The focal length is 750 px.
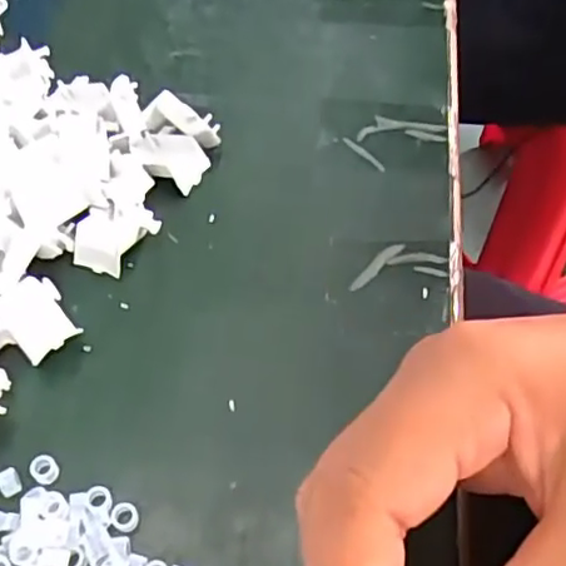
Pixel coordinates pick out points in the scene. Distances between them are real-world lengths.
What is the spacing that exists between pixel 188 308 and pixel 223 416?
0.157ft

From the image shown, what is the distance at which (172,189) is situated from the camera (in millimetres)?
327

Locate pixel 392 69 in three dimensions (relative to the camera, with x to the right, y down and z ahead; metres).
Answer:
(0.055, -0.108, 0.374)

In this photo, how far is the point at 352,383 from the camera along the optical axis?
11.05 inches

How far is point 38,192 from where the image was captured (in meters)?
0.307

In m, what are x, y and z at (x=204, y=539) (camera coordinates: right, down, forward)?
(-0.026, 0.086, 0.252)

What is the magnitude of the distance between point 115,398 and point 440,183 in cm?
16.8

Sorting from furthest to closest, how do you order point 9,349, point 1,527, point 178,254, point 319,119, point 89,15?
point 89,15
point 319,119
point 178,254
point 9,349
point 1,527

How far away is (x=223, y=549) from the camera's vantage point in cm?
25.0

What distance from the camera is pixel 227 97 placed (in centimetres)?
36.5

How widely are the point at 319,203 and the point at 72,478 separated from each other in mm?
151

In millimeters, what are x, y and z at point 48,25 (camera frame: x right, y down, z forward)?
(-124, -136, 392)

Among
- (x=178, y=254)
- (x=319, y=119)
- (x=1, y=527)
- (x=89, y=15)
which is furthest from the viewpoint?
(x=89, y=15)

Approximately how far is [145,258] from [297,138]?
3.65 inches

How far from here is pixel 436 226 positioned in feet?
1.047

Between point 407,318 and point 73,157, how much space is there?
158mm

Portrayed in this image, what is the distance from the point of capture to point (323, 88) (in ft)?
1.204

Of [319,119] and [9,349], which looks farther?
[319,119]

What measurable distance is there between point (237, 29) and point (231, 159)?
9.2 cm

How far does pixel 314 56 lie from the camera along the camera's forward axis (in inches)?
14.96

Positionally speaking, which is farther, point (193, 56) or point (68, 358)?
point (193, 56)

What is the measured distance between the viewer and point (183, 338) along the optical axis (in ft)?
0.952
